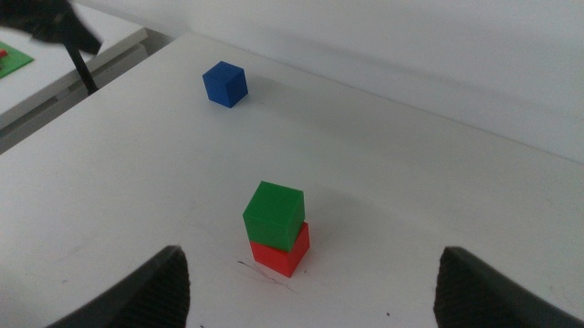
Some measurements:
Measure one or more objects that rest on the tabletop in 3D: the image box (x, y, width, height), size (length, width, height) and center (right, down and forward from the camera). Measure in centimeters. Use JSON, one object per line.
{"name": "red cube", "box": [250, 222, 59, 55], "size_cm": [6.8, 3.3, 5.2], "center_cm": [-1.0, 10.6, 47.2]}

